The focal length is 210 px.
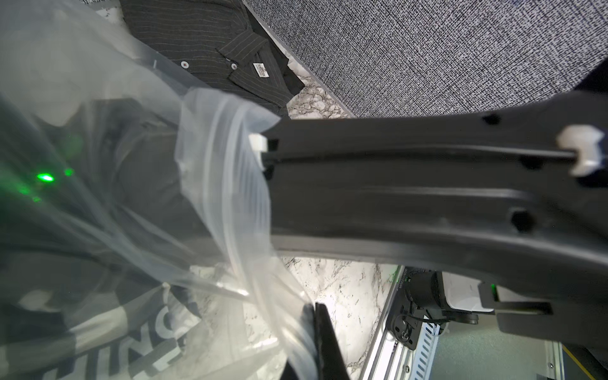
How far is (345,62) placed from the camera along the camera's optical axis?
1.764 feet

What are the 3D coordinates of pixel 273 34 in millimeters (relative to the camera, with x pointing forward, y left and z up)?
(555, 97, 390)

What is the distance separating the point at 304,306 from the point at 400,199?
2.18 inches

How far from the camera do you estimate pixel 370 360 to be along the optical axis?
0.358 m

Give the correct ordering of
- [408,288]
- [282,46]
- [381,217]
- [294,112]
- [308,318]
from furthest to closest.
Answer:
1. [282,46]
2. [294,112]
3. [408,288]
4. [308,318]
5. [381,217]

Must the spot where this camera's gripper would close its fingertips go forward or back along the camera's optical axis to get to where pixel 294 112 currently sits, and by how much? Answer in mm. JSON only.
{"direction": "forward", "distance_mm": 369}

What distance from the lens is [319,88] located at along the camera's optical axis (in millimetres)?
519

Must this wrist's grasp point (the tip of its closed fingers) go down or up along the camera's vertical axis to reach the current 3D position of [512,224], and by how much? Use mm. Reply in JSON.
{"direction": "up", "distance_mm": 43}

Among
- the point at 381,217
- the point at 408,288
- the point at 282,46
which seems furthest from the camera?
the point at 282,46

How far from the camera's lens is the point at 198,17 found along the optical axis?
407 millimetres

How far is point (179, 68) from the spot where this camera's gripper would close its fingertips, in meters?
0.427

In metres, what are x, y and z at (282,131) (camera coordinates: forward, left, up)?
(0.075, 0.010, 0.021)

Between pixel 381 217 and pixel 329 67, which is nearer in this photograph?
pixel 381 217

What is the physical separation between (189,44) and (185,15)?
61 millimetres

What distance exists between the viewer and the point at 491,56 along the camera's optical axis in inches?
15.34

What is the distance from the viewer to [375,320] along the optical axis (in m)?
0.388

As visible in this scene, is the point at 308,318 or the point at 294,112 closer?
the point at 308,318

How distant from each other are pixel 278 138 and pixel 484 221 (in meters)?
0.065

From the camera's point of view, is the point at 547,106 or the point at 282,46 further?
the point at 282,46

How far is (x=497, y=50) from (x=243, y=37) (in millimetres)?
483

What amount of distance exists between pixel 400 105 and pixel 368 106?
85mm

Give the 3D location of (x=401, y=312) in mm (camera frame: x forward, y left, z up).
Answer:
(401, -171, -211)

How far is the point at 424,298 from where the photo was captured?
1.254ft

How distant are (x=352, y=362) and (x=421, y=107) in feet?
1.703

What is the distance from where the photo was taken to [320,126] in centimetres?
7.5

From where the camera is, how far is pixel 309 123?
7.6 centimetres

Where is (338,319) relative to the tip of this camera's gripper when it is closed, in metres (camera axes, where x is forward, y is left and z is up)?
(0.263, -0.047, -0.149)
